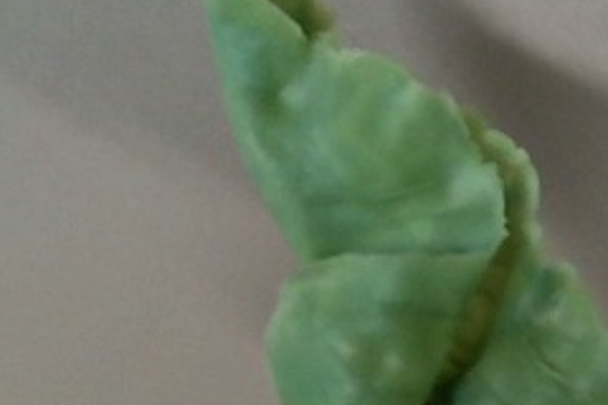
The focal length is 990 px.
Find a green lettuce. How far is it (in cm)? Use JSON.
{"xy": [434, 345], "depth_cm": 14.7}
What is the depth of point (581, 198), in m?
0.22
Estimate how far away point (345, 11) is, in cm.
21.8
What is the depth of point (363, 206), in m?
0.15
